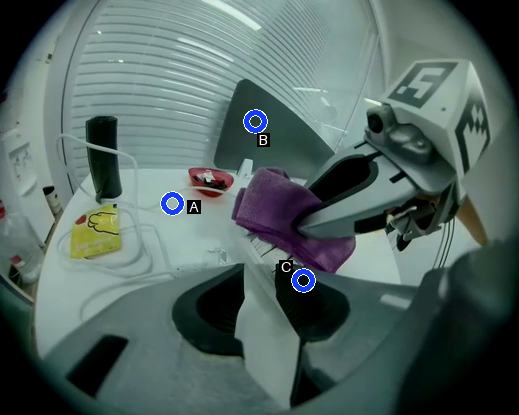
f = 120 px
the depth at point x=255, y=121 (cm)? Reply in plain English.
Around 29.4 centimeters.

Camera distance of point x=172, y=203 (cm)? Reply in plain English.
It's roughly 17.6 centimeters from the lens.

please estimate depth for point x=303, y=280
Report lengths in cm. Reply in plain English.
Point x=303, y=280 sits about 5.1 centimeters away.

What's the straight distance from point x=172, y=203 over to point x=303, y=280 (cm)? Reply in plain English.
They're about 21.1 centimeters apart.

